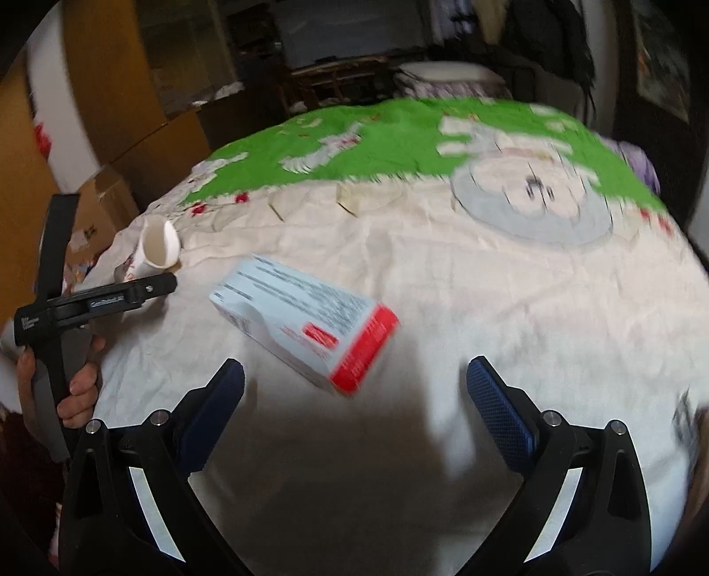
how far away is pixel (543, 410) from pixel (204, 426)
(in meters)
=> 0.137
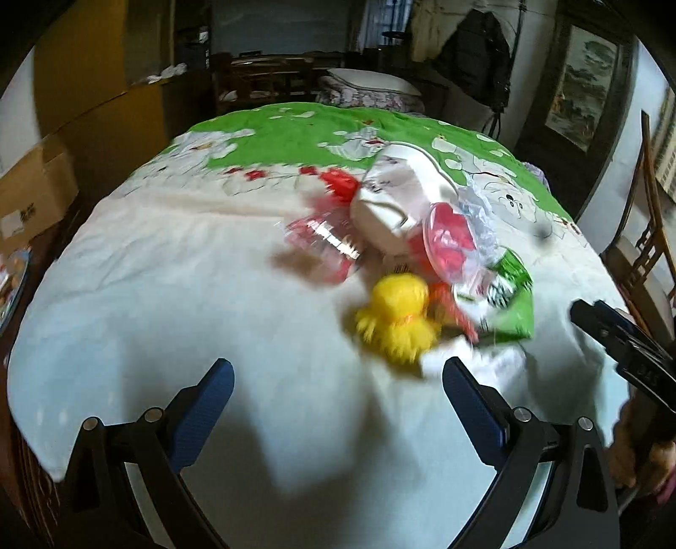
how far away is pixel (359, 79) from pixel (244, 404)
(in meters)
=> 2.093
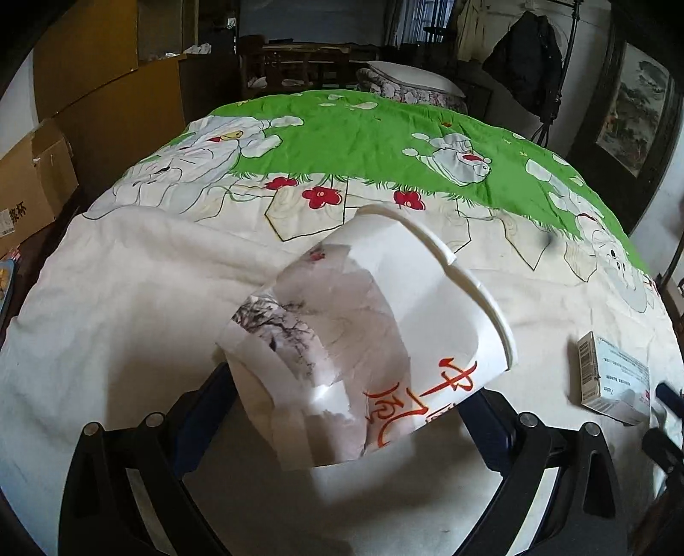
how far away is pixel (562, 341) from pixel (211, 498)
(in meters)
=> 0.207
